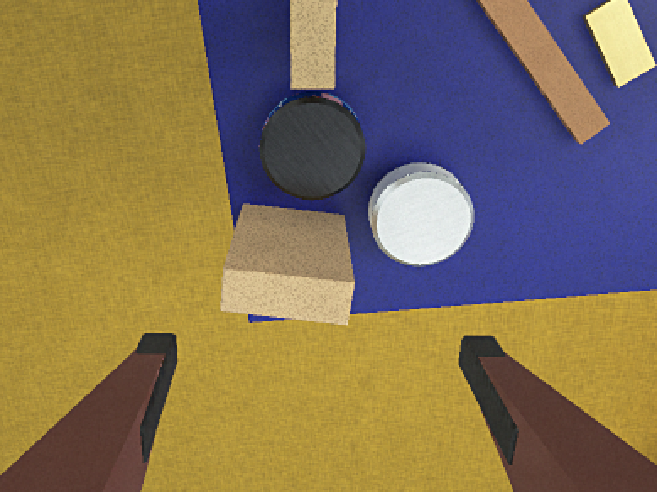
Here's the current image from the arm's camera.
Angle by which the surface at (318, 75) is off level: 0 degrees
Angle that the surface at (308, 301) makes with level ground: 0 degrees
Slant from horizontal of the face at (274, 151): 0 degrees
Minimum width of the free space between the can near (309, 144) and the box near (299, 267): 2.1 centimetres
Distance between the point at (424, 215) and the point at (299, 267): 13.0 centimetres
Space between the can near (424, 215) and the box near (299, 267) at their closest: 2.1 centimetres
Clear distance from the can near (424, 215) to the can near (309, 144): 2.5 centimetres
